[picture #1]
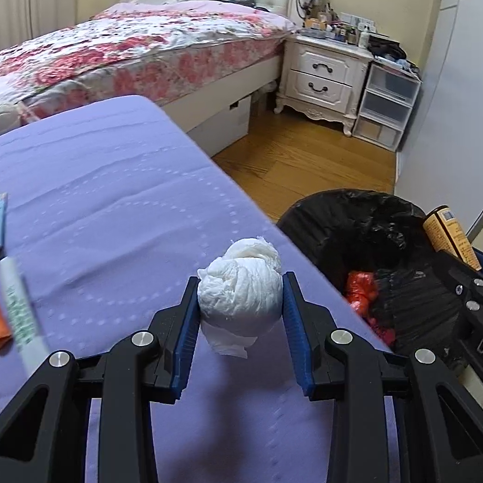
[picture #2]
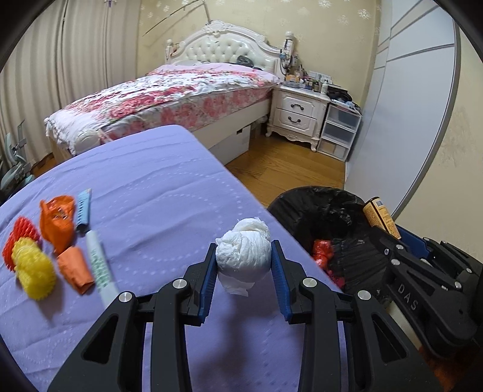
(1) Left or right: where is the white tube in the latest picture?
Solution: left
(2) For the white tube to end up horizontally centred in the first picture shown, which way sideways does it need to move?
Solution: right
